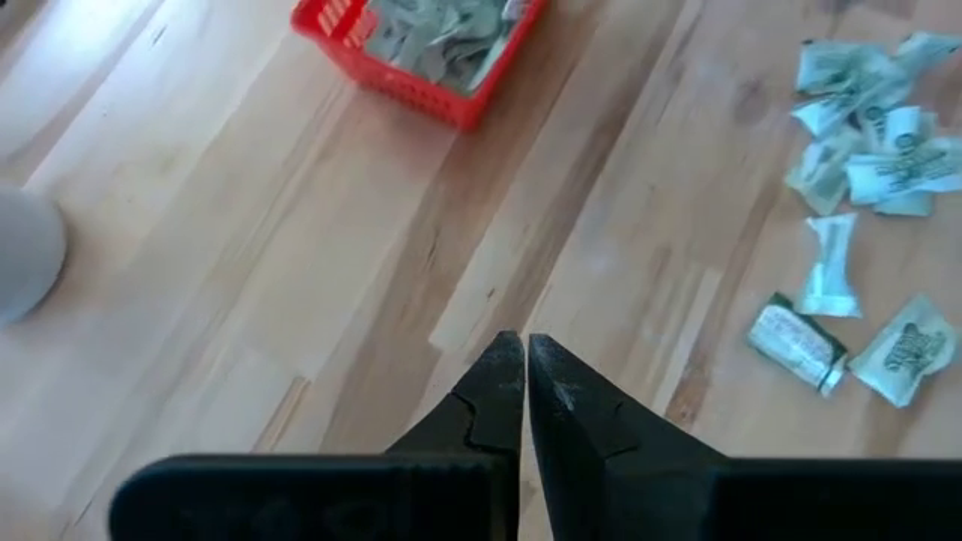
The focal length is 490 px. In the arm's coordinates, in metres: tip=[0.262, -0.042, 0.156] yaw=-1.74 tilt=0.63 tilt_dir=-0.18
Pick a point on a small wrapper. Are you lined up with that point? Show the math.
Small wrapper: at (910, 352)
Where the gripper would land, going straight down: (501, 394)
Offset right in the picture ≈ 0.223 m
Offset up in the picture ≈ 0.021 m
Picture right, in the arm's axes = (cos(yaw), sin(yaw)) = (cos(-1.74), sin(-1.74)) = (-0.168, -0.986)
Picture up, in the arm's axes = (-sin(yaw), cos(yaw)) = (0.986, -0.168)
Move = offset right · picture right + offset up · picture up = 0.223 · (-0.168, -0.986) + 0.021 · (0.986, -0.168) = (-0.017, -0.223) m
Target = tip + move = (0.262, -0.042) + (-0.017, -0.223) = (0.245, -0.265) m
Distance to move = √((-0.017)² + (-0.223)²) = 0.224 m
Lined up (within 0.02 m)? 0.224 ≥ 0.02, so no
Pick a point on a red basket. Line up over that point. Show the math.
Red basket: at (338, 38)
Where the gripper would land, going straight down: (501, 394)
Offset right in the picture ≈ -0.093 m
Offset up in the picture ≈ 0.196 m
Picture right, in the arm's axes = (cos(yaw), sin(yaw)) = (cos(-1.74), sin(-1.74)) = (-0.168, -0.986)
Picture up, in the arm's axes = (-sin(yaw), cos(yaw)) = (0.986, -0.168)
Move = offset right · picture right + offset up · picture up = -0.093 · (-0.168, -0.986) + 0.196 · (0.986, -0.168) = (0.209, 0.059) m
Target = tip + move = (0.262, -0.042) + (0.209, 0.059) = (0.471, 0.017) m
Distance to move = √(0.209² + 0.059²) = 0.217 m
Lined up to begin with (within 0.02 m)? 0.217 ≥ 0.02, so no
